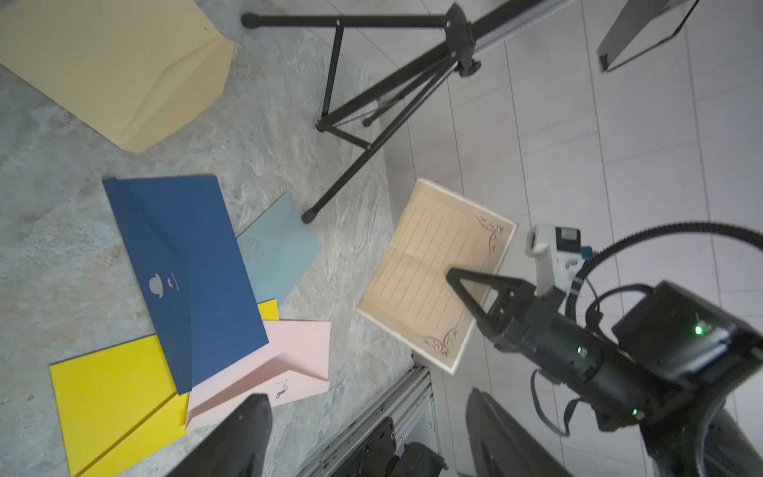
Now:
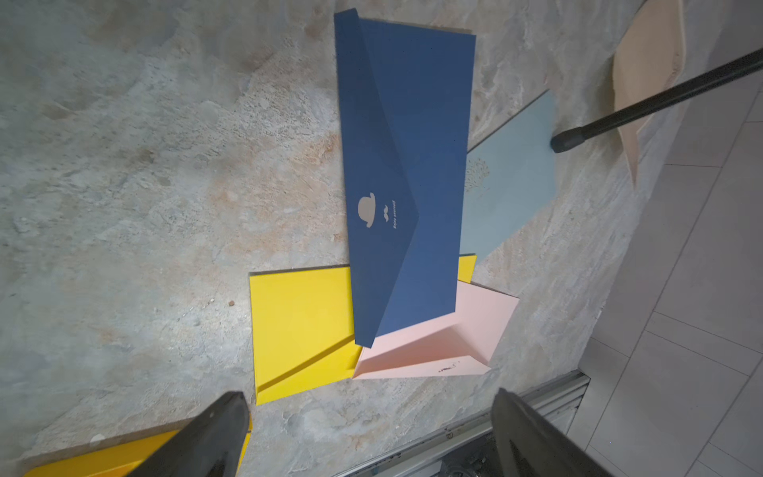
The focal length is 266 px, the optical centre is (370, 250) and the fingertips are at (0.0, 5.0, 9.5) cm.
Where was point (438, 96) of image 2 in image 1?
[199, 209]
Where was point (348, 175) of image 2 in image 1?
[136, 268]
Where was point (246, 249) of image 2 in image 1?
[43, 344]
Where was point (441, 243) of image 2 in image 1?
[237, 296]
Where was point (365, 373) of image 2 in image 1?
[194, 418]
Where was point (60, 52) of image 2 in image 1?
out of view
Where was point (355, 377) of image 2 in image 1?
[187, 428]
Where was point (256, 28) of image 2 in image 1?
[34, 196]
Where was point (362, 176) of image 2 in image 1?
[147, 265]
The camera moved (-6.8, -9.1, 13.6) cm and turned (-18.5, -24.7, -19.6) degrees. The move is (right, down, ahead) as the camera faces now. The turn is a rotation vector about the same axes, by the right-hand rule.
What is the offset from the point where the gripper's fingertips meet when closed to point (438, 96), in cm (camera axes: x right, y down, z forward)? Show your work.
Match in image 1: (199, 209)
Lens distortion: small
Corrected for the turn = (199, 209) rotated by (18.5, 24.7, 19.6) degrees = (356, 90)
Shift in x = 356 − 438 = -82 px
Pixels from centre = 356 − 370 = -14 px
Depth = (focal length × move right − pixels from centre × move ahead) / shift = (266 × (-6.8) − (-14) × 13.6) / (-82) = (-1808.8 − (-190.4)) / (-82) = -1618.4 / (-82) = 19.7 cm
Right of the camera ≈ 5.1 cm
Down from the camera ≈ -10.7 cm
From the fingertips = (right, down, depth) − fingertips = (5.1, -10.7, 19.7) − (0.0, 5.0, 9.5) = (5.1, -15.7, 10.2) cm
Is that point where the fingertips would close? no
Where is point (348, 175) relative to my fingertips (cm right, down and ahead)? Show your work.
Match in image 1: (136, 268)
Lens distortion: small
Corrected for the turn = (136, 268) rotated by (18.5, 24.7, 19.6) degrees = (300, 136)
Shift in x = 300 − 348 = -48 px
Pixels from centre = 300 − 370 = -70 px
Depth = (focal length × move right − pixels from centre × move ahead) / shift = (266 × (-6.8) − (-70) × 13.6) / (-48) = (-1808.8 − (-952)) / (-48) = -856.8 / (-48) = 17.8 cm
Right of the camera ≈ -1.5 cm
Down from the camera ≈ -4.7 cm
From the fingertips = (right, down, depth) − fingertips = (-1.5, -4.7, 17.8) − (0.0, 5.0, 9.5) = (-1.5, -9.7, 8.3) cm
Is that point where the fingertips would close? no
